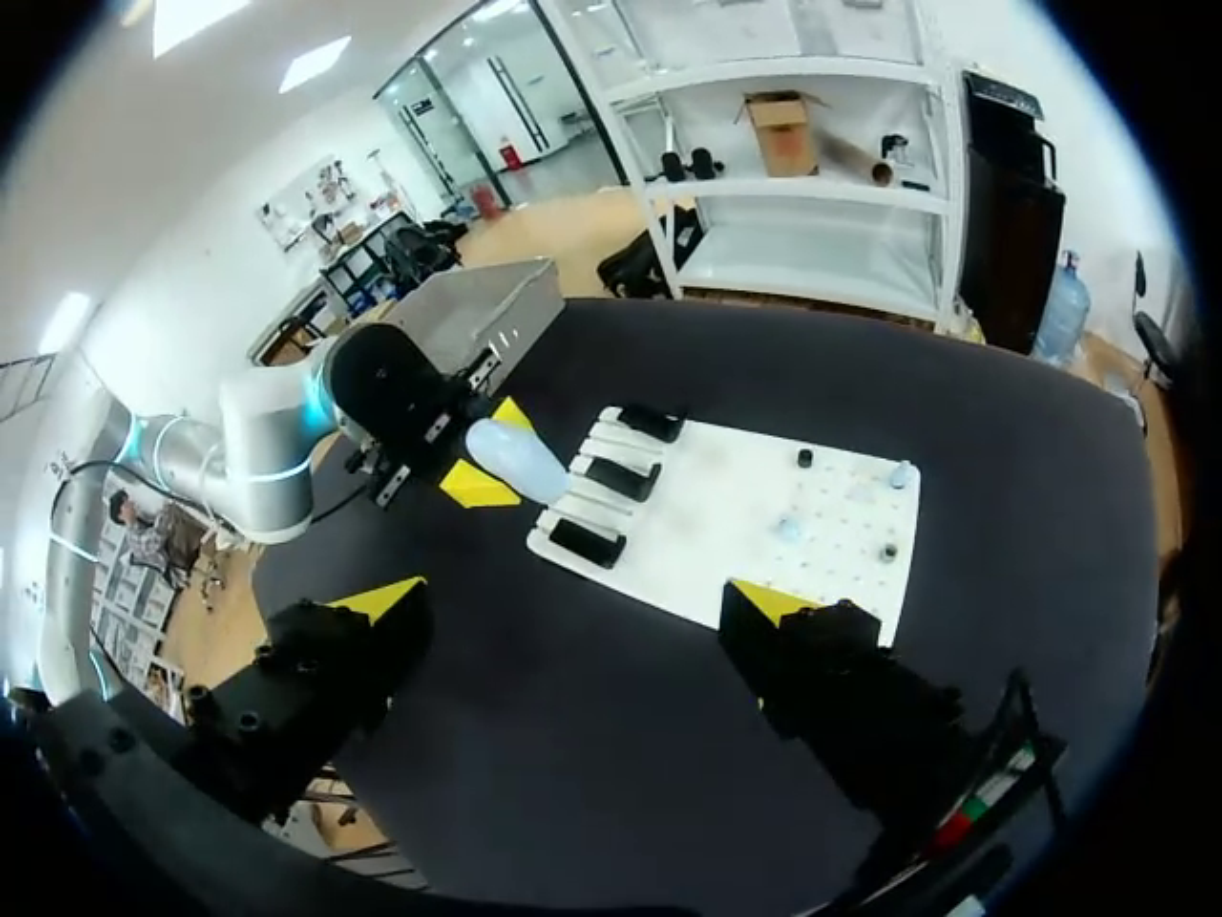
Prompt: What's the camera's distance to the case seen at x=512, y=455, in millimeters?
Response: About 189mm.

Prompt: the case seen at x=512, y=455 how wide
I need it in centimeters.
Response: About 2.8cm.

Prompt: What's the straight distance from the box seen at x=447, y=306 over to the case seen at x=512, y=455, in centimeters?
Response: About 64.2cm.

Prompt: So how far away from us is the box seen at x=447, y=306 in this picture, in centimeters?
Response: About 71.9cm.

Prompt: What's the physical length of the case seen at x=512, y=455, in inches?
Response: About 2.2in.

